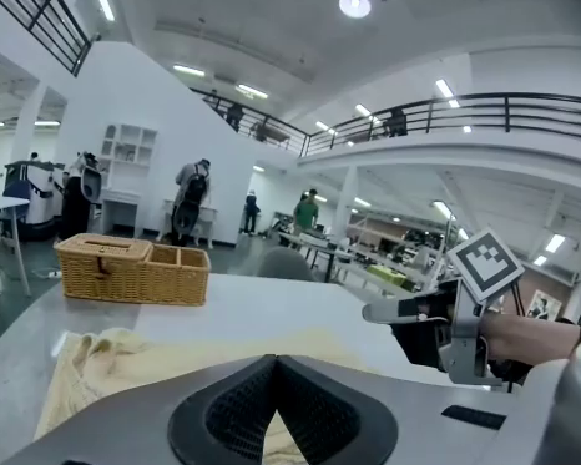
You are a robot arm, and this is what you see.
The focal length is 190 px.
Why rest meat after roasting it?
Resting helps the meat keep its juices when it is cut.
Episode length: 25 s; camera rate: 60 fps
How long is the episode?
25 s
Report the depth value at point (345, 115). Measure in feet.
23 ft
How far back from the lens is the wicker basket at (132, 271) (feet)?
1 ft
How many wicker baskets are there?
There is one wicker basket.
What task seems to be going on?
Handling or folding a cloth
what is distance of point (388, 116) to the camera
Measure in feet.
13 ft
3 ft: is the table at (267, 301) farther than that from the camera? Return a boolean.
false
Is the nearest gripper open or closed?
Closed, or nearly so
